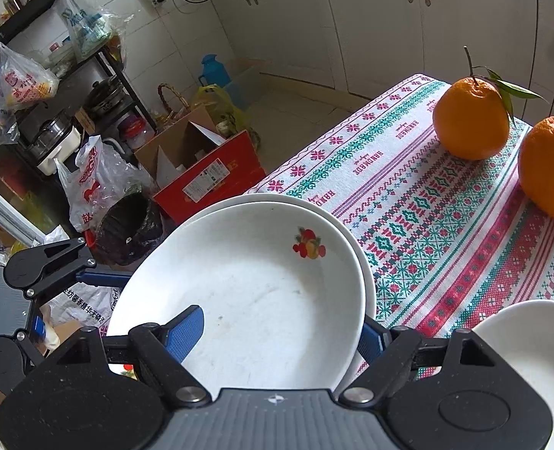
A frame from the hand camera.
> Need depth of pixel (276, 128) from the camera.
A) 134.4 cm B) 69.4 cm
A)
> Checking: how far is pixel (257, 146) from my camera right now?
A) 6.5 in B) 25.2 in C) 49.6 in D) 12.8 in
C)
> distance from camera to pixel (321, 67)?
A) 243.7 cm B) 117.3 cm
B)
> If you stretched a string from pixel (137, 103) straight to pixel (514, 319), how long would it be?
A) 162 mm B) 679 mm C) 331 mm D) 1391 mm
D)
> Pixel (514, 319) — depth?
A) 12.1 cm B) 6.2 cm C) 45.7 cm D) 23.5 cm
A)
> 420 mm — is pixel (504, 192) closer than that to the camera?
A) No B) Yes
B)
